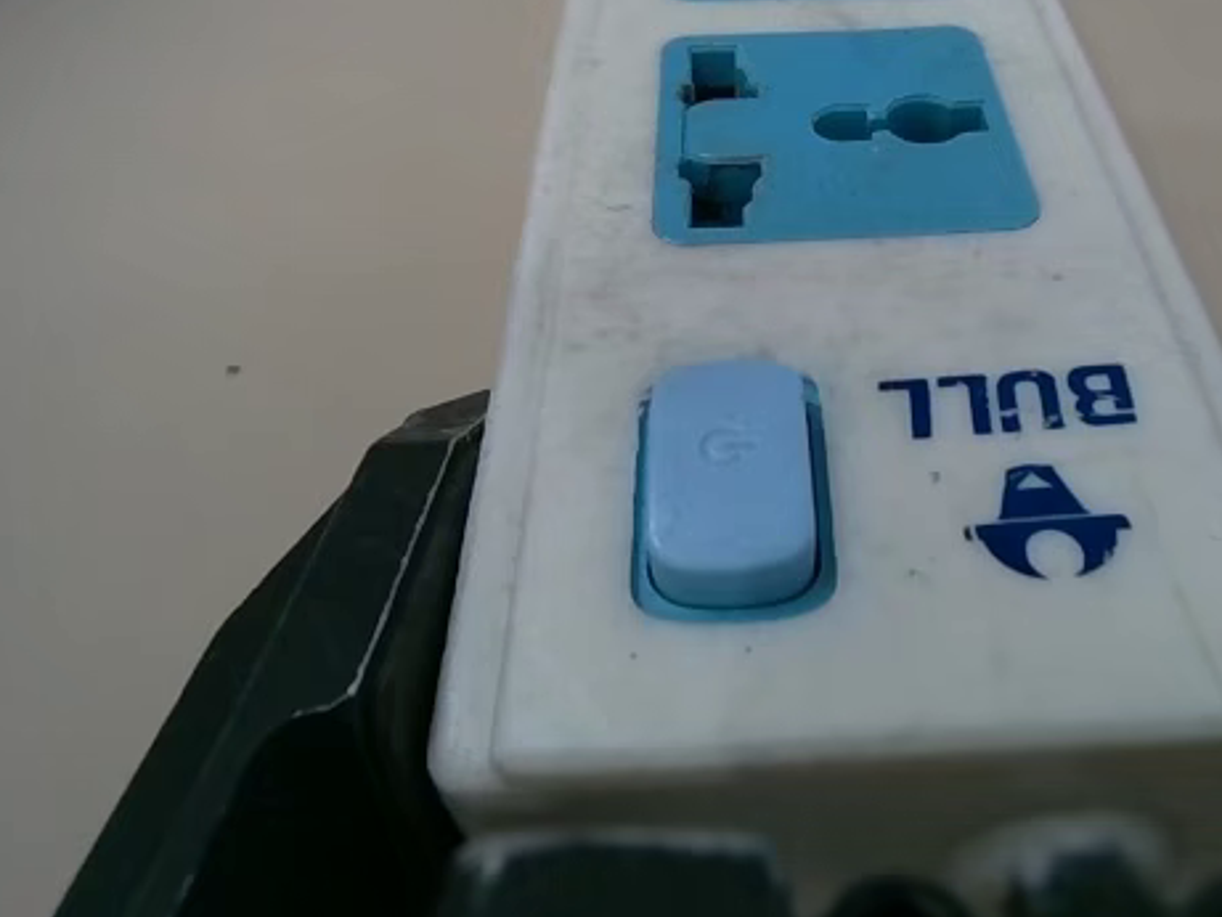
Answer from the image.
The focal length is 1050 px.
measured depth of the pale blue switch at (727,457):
6.6 centimeters
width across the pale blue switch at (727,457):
1.1 centimeters
